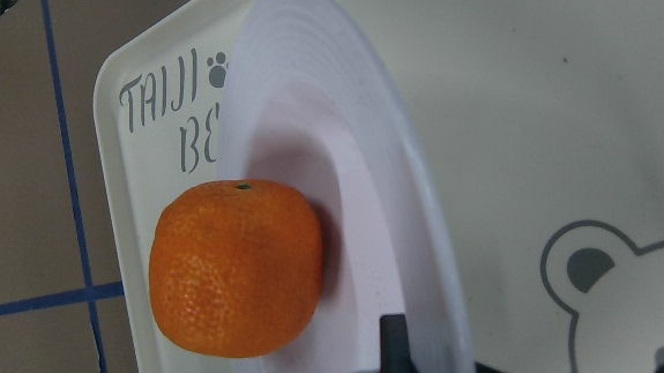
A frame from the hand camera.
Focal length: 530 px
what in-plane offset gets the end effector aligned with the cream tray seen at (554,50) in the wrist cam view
right by 5.5 cm / up by 9.3 cm
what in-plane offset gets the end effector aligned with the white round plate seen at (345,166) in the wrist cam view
left by 2.2 cm / up by 5.0 cm
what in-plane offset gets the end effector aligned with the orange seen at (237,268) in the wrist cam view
left by 5.9 cm / up by 1.6 cm
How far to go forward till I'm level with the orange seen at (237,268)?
approx. 2.9 cm
